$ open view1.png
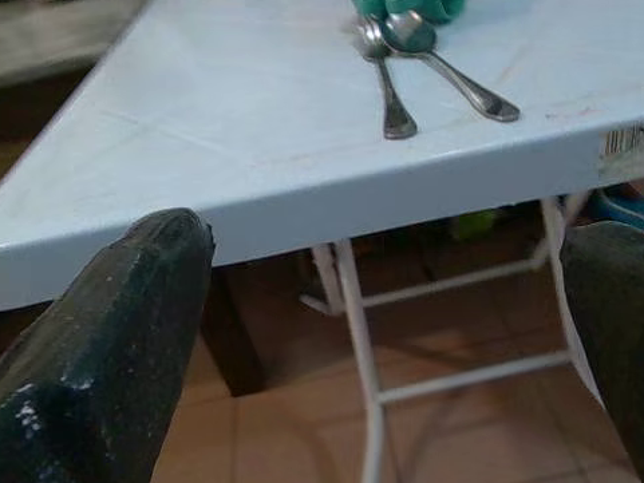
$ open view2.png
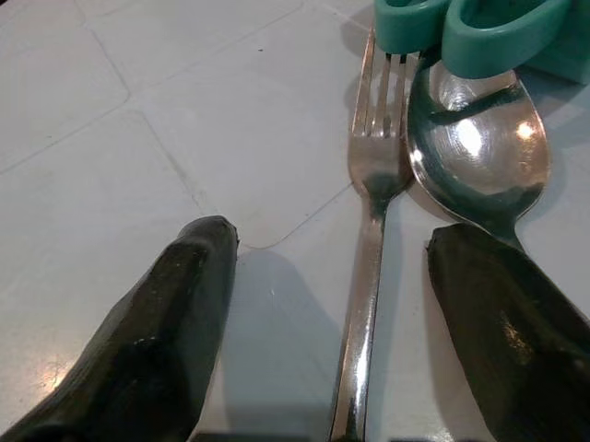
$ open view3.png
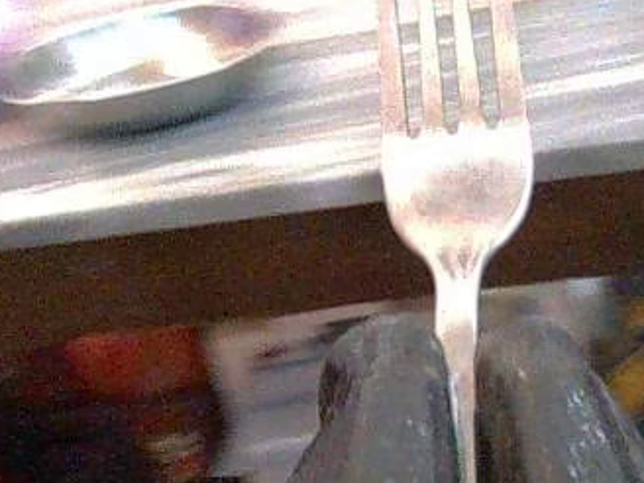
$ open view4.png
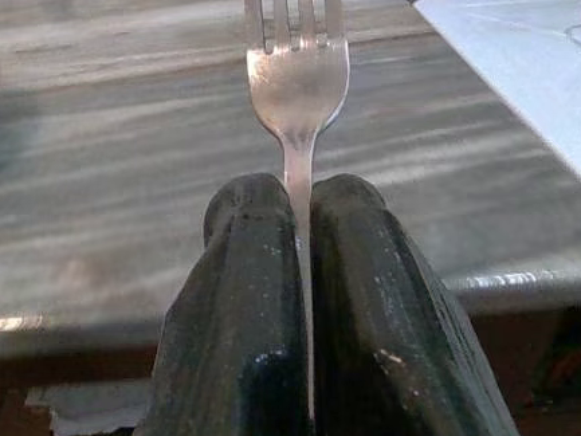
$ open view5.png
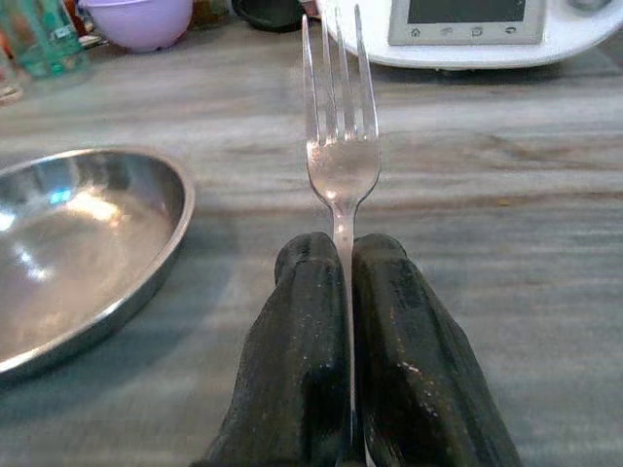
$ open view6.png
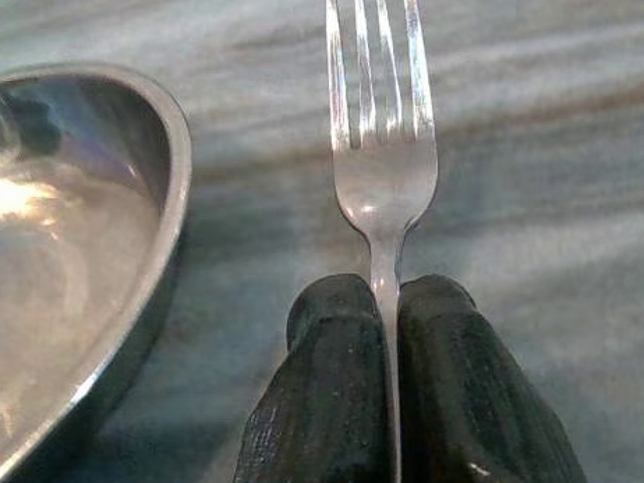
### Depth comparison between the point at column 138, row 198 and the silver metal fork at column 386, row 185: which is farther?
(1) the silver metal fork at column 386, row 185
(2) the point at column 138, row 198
2

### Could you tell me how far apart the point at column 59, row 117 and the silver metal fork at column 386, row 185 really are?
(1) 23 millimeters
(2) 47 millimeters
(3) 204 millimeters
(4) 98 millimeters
4

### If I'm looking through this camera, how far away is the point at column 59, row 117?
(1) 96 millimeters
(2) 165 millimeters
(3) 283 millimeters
2

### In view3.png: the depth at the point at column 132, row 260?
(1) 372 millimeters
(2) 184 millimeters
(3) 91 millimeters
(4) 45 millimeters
1

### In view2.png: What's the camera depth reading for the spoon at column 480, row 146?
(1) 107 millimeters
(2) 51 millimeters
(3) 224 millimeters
1

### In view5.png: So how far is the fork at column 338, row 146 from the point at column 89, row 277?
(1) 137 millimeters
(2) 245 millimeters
1

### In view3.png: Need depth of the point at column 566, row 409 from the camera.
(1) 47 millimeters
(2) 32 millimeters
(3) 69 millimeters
3

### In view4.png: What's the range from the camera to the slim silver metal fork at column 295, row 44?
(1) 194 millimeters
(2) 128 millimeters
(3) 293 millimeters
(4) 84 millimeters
2

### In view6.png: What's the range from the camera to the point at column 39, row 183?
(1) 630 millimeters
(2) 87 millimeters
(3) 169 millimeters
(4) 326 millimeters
3

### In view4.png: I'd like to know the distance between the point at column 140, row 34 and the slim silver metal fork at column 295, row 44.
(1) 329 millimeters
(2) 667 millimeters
1

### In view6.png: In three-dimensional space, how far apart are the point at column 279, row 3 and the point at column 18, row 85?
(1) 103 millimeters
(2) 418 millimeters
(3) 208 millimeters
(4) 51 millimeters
1

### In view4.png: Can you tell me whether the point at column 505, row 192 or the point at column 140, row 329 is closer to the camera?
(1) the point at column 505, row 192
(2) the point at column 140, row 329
2

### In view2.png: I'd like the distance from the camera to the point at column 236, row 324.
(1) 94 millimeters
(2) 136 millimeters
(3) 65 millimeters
1

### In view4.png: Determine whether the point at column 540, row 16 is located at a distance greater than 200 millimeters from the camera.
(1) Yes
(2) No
1

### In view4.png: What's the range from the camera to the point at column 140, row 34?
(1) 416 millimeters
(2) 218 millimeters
1

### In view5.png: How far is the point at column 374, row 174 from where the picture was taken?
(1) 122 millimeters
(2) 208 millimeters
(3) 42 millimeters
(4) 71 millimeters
1

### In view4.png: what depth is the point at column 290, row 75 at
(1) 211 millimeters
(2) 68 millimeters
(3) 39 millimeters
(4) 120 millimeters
4

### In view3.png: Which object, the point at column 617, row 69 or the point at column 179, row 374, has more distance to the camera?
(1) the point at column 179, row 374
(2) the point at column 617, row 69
1

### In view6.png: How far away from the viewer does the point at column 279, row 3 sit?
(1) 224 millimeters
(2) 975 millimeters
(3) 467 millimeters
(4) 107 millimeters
1

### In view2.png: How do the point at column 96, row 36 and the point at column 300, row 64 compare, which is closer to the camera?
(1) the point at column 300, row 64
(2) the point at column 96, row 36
1

